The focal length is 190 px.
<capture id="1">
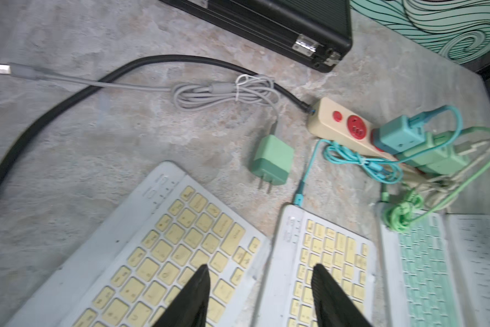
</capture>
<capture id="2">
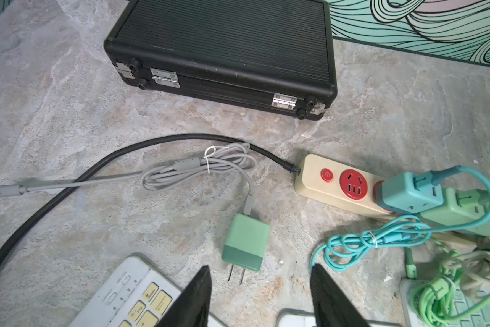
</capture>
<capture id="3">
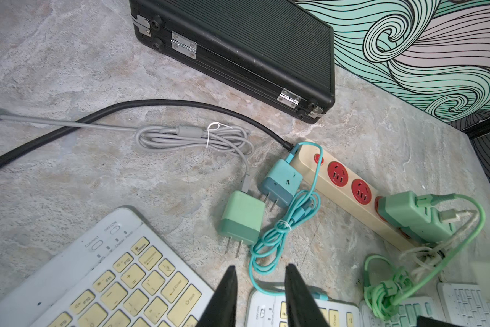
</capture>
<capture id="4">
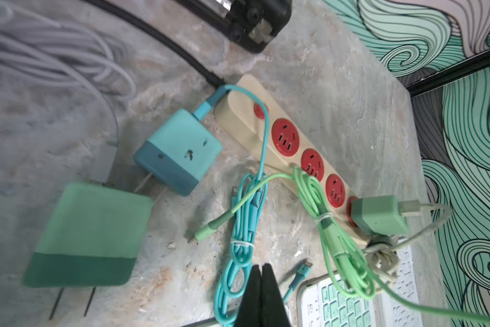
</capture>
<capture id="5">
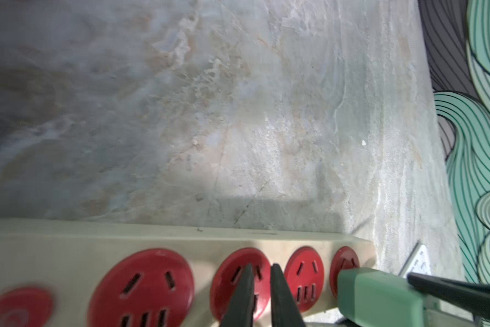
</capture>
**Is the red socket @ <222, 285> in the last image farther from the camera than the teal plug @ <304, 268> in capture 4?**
nope

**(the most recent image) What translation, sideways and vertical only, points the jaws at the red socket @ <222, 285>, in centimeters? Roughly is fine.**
left 2 cm, down 0 cm

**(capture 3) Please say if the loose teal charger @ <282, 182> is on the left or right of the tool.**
right

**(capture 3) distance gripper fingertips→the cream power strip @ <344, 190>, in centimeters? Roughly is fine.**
around 21 cm

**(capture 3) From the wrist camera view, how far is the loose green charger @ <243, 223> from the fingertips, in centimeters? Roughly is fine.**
around 10 cm

